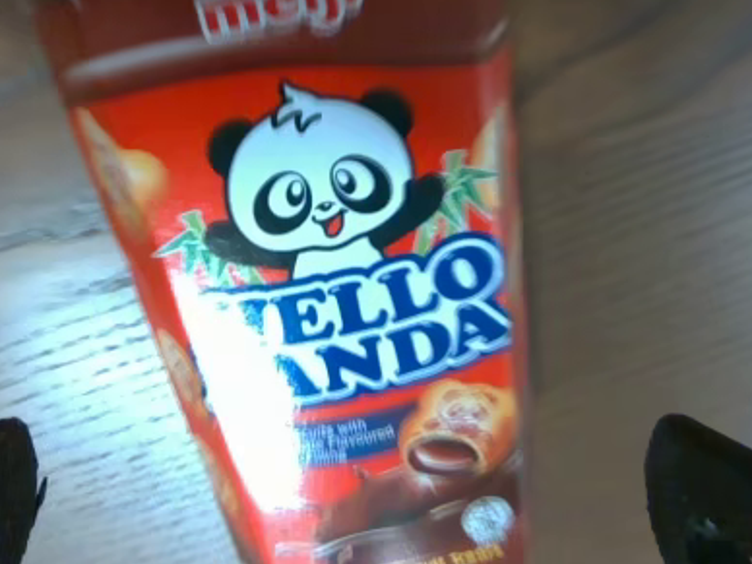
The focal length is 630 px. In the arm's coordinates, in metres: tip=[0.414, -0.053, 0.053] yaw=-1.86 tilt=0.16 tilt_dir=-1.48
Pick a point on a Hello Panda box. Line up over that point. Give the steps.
Hello Panda box: at (338, 280)
Where the gripper would land: (312, 379)
Error right in the image ≈ 0.004 m
Error up in the image ≈ 0.020 m
Image right, in the arm's axes = (cos(yaw), sin(yaw)) = (cos(-1.86), sin(-1.86)) = (-0.285, -0.958)
Image up, in the arm's axes = (-sin(yaw), cos(yaw)) = (0.958, -0.285)
Move = error right × image right + error up × image up = 0.004 × (-0.285, -0.958) + 0.020 × (0.958, -0.285) = (0.018, -0.010) m
Target = tip + move = (0.414, -0.053) + (0.018, -0.010) = (0.432, -0.063) m
Distance to move = √(0.018² + (-0.010)²) = 0.021 m
Lined up to begin with (within 0.02 m)? 0.021 ≥ 0.02, so no
